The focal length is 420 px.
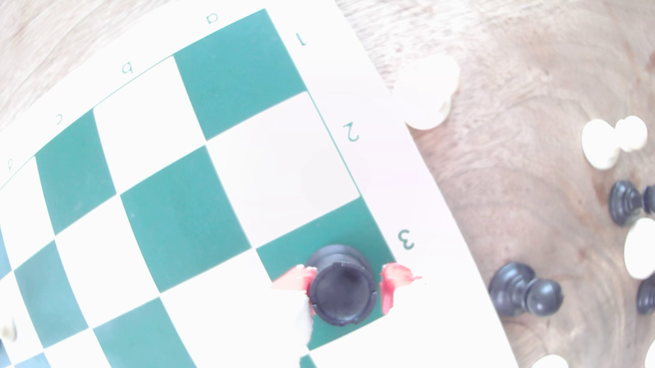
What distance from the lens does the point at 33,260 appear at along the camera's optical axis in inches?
4.79

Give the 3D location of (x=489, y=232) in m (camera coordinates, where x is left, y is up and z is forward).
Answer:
(-0.048, -0.013, 0.131)

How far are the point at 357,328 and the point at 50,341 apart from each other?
127 mm

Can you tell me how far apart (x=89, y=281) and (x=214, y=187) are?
62 mm

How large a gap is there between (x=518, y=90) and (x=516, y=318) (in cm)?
8.1

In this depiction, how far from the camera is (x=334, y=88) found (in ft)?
0.434

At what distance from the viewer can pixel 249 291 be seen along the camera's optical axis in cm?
12.5

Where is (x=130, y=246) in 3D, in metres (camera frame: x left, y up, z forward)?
(0.072, -0.018, 0.125)

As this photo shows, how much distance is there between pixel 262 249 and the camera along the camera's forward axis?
127mm

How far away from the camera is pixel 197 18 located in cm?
13.3

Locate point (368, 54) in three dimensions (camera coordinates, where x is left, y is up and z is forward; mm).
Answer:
(-8, 46, 134)

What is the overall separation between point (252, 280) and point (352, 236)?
0.112 ft

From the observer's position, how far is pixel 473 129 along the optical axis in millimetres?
134

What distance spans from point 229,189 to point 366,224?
0.044 metres

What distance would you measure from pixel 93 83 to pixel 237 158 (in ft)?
0.232

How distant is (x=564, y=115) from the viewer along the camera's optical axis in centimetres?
13.6

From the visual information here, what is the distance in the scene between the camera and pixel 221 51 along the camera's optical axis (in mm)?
132

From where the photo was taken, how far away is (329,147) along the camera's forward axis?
0.428 ft
